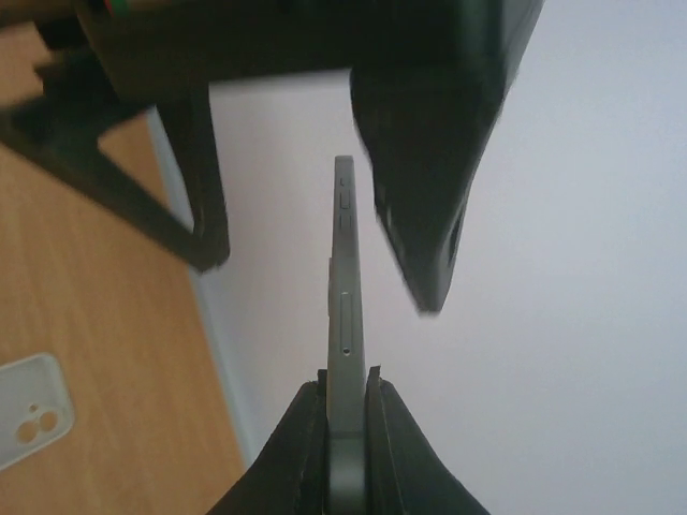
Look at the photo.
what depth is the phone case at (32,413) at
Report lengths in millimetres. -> around 353 mm
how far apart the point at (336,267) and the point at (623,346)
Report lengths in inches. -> around 16.6 in
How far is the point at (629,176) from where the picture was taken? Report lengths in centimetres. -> around 39.8 cm
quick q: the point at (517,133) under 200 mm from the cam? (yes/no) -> no
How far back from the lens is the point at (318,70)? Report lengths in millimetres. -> around 60 mm
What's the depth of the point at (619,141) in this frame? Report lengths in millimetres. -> around 397 mm
